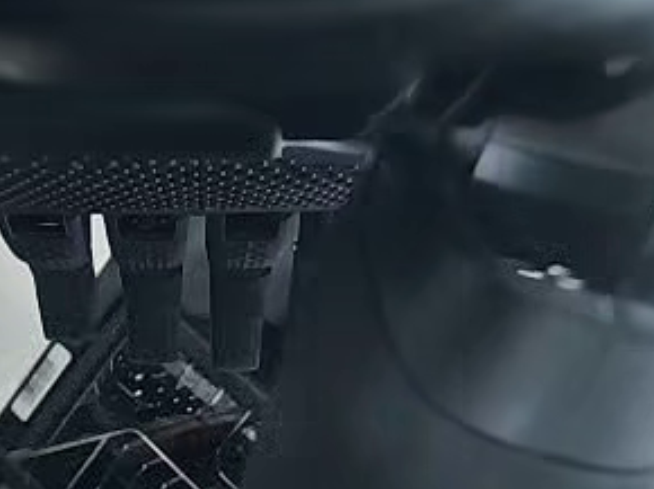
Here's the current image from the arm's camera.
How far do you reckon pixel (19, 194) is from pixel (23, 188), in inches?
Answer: Around 0.1 in
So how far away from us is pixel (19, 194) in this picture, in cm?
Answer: Around 8.4 cm
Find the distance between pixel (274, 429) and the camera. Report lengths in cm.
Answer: Around 7.5 cm
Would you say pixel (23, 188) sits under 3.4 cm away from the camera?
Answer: No
